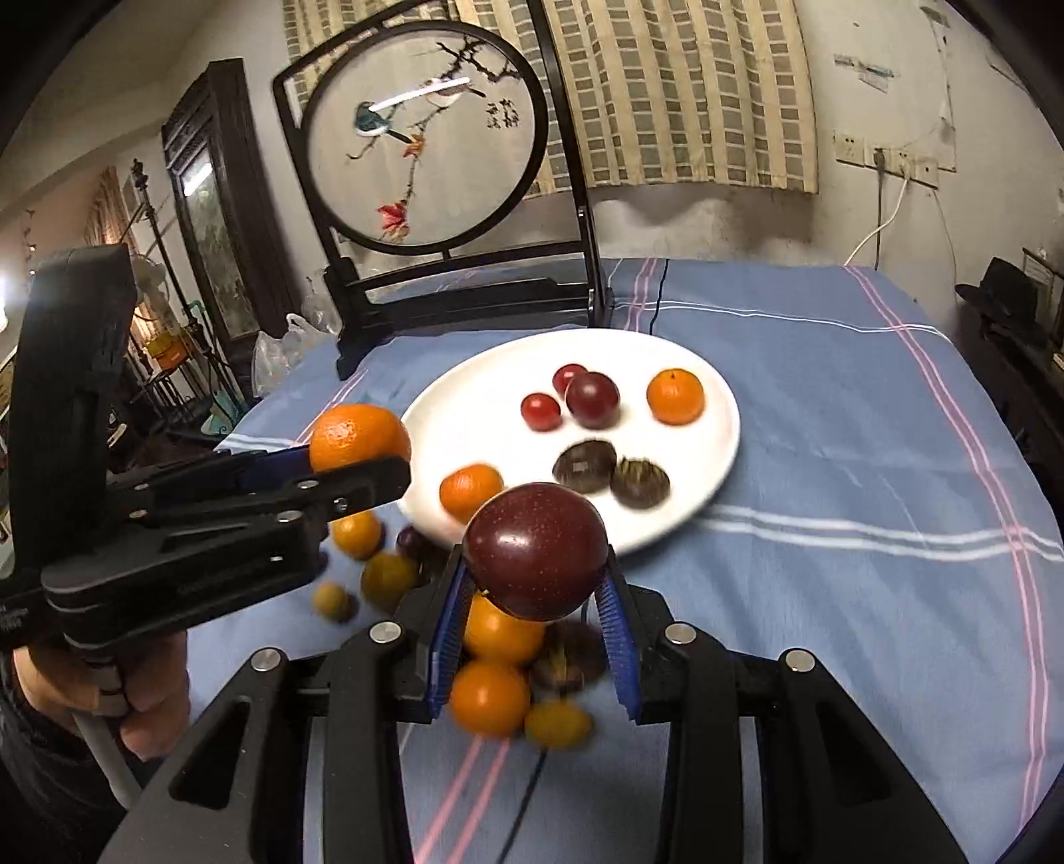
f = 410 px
For the dark brown fruit @ (640, 484), the stationary target, which direction must the larger orange @ (349, 433) be moved horizontally in the image?
Answer:
right
Locate the dark brown fruit @ (640, 484) first; is the white plate @ (463, 418) on its left or right side in the image?
Answer:
left
Quick check: is the dark brown fruit @ (640, 484) less than 1.5 cm wide? (Y/N)
Answer:
N
Which is it for the larger orange @ (349, 433) to reach the white plate @ (463, 418): farther from the camera, or closer to it?
Answer:
farther
The dark brown fruit @ (640, 484) is where the white plate @ (463, 418) needs to go. Does it have to move closer to the camera or farther from the camera?
Answer:
closer
